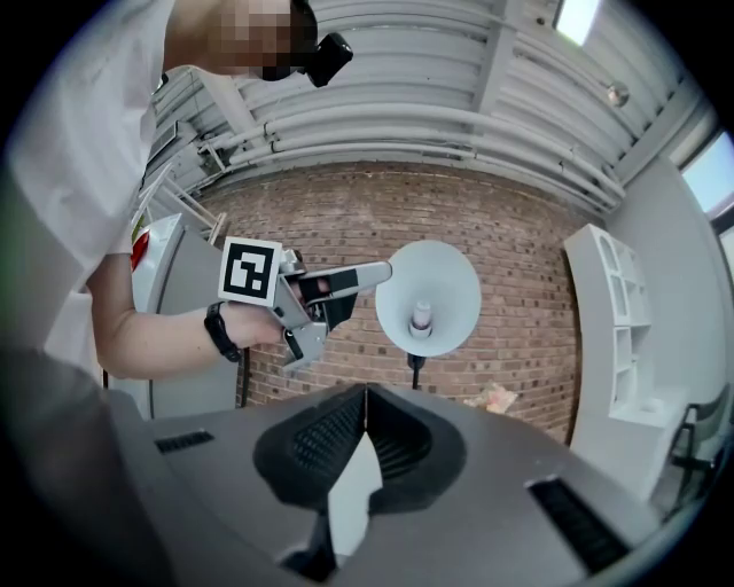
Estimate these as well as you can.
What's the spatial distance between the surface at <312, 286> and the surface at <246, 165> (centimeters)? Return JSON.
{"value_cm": 179.2}
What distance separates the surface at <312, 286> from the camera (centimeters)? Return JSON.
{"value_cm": 17.9}
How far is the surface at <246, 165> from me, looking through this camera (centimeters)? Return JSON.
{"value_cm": 112.8}
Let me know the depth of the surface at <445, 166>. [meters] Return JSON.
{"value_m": 1.143}
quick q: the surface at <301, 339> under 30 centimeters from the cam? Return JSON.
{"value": true}
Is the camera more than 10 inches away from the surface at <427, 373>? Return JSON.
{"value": true}
